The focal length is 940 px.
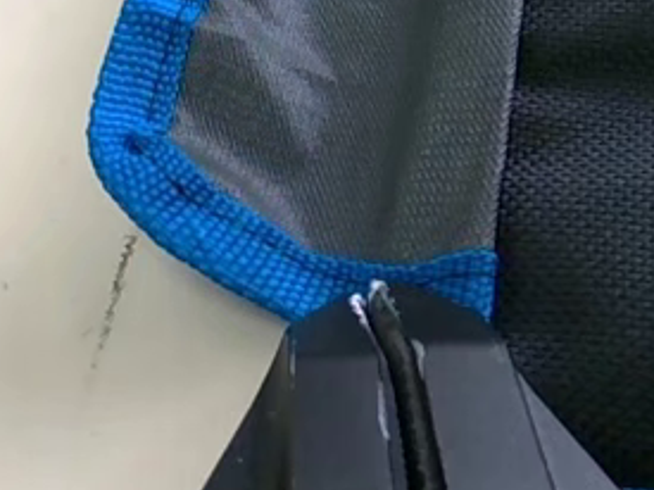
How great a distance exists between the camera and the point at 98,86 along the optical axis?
12.0 centimetres

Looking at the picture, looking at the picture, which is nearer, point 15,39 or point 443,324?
point 443,324

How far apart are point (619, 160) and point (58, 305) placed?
0.07m

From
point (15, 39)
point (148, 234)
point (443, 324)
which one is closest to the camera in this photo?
point (443, 324)

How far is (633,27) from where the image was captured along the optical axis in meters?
0.11

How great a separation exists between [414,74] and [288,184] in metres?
0.02

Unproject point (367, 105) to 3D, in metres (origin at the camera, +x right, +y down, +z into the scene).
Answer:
(0.005, -0.018, 0.121)

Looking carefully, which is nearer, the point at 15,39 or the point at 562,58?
the point at 562,58

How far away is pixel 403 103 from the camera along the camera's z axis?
0.12 metres

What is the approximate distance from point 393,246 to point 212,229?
0.02 meters

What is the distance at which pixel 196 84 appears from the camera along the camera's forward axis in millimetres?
120

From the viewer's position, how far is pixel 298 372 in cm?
7.3

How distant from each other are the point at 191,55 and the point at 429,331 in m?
0.06

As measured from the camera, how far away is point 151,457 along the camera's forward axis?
0.342ft

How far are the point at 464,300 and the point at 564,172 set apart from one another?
0.02 metres

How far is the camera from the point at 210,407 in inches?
4.14

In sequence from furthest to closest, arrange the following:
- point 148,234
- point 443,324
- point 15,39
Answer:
point 15,39
point 148,234
point 443,324

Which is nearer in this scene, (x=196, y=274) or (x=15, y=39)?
(x=196, y=274)

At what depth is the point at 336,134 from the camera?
0.391 feet

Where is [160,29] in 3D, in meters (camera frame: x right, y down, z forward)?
(-0.022, -0.029, 0.123)

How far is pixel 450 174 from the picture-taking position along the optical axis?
11.0cm

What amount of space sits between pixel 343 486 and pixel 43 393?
0.06 metres

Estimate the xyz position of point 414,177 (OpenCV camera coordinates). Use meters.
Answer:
(0.011, -0.008, 0.113)
